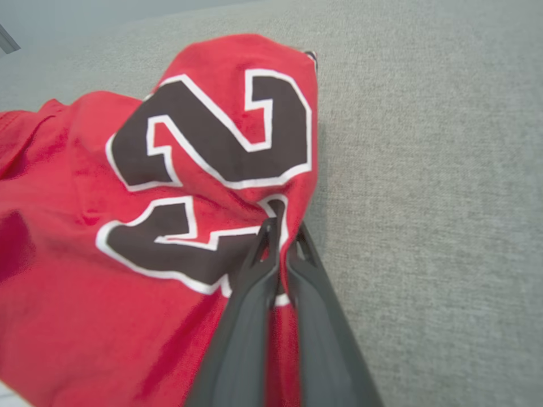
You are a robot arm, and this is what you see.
Is the surface at (266, 52) less than 7 inches from the camera?
[A] No [B] Yes
Answer:
B
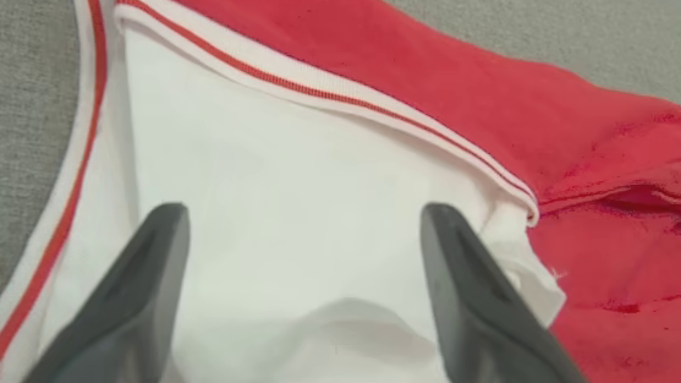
Is the surface at (193, 12) less than 10 inches from the camera?
[A] No [B] Yes
Answer:
B
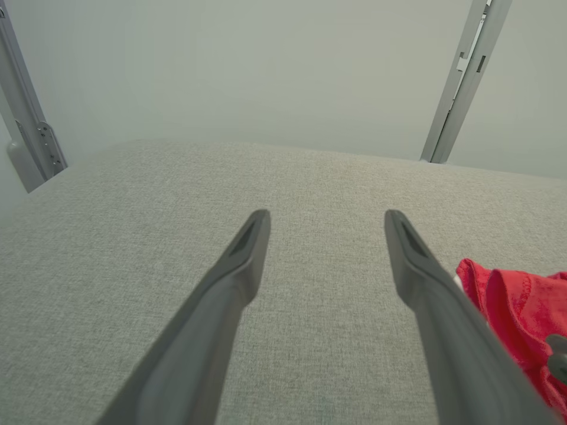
Is the surface at (101, 174) less than 34 inches from the camera?
[A] Yes [B] No
Answer:
A
